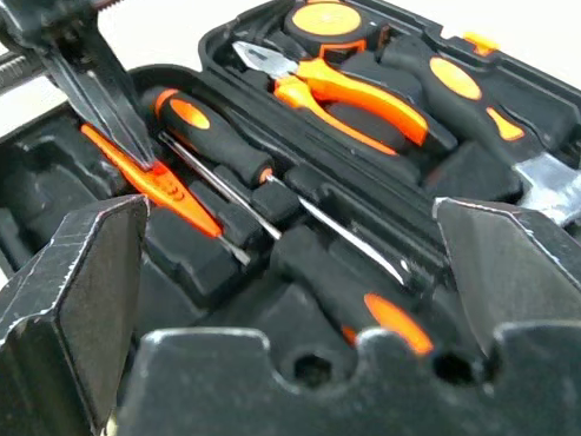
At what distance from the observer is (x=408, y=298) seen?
198mm

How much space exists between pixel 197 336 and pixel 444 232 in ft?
0.22

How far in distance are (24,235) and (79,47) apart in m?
0.09

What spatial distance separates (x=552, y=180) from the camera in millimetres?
217

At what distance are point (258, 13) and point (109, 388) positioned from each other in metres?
0.28

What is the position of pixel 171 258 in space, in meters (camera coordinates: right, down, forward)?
(-0.051, 0.017, 0.199)

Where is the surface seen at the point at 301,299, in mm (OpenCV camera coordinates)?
(4, 34, 199)

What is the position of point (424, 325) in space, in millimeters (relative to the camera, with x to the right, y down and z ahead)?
(53, 43, 191)

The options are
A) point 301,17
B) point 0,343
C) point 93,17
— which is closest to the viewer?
point 0,343

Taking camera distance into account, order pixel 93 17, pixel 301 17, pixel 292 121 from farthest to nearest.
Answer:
pixel 301 17 → pixel 292 121 → pixel 93 17

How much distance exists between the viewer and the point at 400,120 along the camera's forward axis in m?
0.25

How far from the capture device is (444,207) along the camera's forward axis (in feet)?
0.33

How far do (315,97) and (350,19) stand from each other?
0.249 ft

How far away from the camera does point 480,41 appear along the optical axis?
284 mm

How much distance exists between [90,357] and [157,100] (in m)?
0.21

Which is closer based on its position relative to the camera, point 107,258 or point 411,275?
point 107,258

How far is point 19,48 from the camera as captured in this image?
201 millimetres

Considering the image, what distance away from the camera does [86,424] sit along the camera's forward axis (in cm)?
6.6

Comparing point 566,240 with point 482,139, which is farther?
point 482,139

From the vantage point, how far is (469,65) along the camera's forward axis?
0.902 feet

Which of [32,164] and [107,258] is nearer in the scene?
[107,258]

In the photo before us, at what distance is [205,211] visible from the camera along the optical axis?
0.708 feet

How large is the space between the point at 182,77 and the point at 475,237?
21.5 cm
